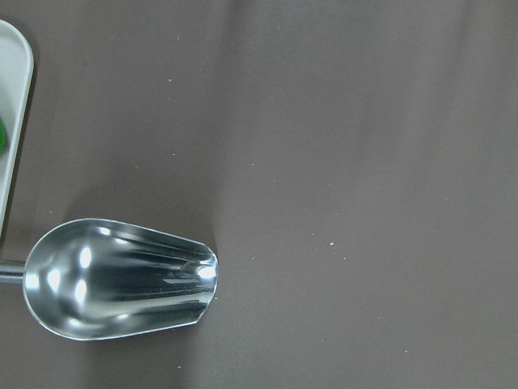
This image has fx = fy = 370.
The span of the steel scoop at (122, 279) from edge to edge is 9.7 cm.
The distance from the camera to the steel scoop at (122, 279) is 30.9 cm.
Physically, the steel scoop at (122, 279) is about 15.1 cm in length.
